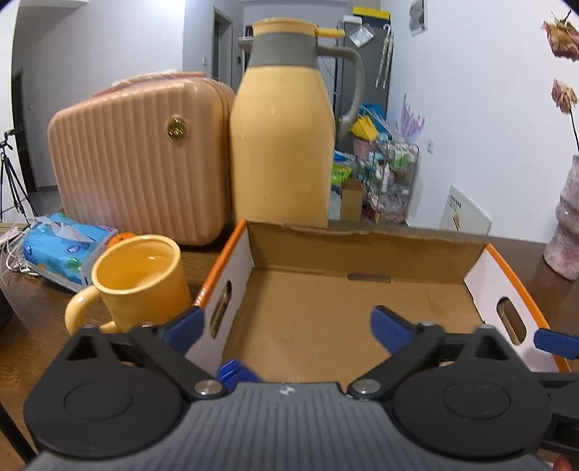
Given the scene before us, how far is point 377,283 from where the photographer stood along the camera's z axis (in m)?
0.330

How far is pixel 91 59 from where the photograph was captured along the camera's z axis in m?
1.840

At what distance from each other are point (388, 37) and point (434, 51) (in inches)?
43.94

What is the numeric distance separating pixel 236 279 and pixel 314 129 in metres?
0.193

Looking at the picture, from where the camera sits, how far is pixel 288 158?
306 millimetres

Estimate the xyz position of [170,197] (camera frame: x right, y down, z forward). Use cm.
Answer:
(-15.5, -5.9, 33.0)

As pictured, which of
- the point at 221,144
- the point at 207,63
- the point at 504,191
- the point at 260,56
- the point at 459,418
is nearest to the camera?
the point at 459,418

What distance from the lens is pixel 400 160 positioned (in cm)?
168.9

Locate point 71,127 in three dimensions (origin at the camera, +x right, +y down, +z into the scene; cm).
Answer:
(-31.5, -16.5, 27.0)

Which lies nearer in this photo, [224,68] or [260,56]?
[260,56]

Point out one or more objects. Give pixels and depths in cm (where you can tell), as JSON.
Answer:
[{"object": "ribbed peach case", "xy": [141, 159], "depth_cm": 30.2}, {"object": "yellow jug", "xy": [282, 145], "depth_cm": 29.7}, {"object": "yellow mug", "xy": [139, 279]}, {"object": "blue cap", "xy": [235, 370]}, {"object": "cardboard box", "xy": [362, 253], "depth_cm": 32.4}]

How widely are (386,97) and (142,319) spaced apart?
292.2cm

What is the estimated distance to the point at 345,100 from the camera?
2.474 meters

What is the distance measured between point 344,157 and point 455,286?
249.2 centimetres

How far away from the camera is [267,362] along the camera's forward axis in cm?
23.3

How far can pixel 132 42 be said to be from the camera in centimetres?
179.5

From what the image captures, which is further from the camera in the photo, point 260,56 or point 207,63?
point 207,63

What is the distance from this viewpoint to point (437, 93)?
1.334 metres
